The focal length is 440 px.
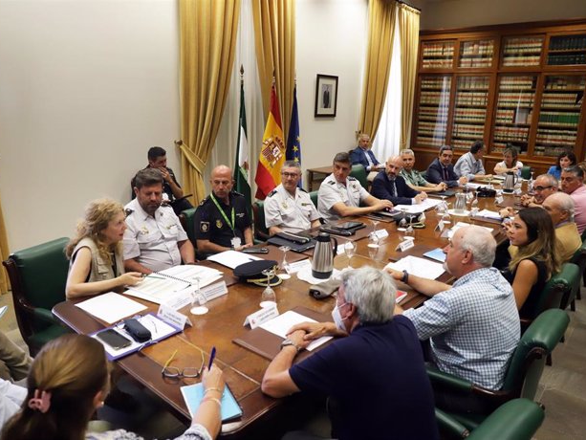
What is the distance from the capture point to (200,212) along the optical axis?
319cm

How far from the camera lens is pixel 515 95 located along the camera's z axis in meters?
7.69

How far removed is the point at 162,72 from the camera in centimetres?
440

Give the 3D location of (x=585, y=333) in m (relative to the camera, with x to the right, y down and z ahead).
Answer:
(2.26, 0.88, 3.34)

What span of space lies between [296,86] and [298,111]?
0.35m

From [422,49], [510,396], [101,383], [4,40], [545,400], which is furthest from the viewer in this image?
[422,49]

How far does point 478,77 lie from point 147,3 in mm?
6156

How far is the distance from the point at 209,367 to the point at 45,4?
3.48 m

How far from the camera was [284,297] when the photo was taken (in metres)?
2.03

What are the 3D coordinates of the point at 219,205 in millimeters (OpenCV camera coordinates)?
(-549, -111, 3271)

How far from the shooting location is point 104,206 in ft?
7.05

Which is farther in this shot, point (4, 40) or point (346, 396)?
point (4, 40)

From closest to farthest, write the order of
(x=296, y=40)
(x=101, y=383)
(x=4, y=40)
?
(x=101, y=383), (x=4, y=40), (x=296, y=40)

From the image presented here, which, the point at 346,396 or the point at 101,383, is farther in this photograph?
the point at 346,396

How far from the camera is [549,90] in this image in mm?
7355

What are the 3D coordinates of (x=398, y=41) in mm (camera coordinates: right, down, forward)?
(1903, -3225, 7868)

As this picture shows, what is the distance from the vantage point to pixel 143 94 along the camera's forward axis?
430 centimetres

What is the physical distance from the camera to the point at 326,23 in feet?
20.8

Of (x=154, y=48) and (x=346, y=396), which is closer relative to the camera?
(x=346, y=396)

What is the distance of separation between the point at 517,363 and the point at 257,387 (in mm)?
993

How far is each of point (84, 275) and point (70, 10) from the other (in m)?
2.71

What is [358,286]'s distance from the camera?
1381 mm

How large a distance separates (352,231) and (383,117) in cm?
555
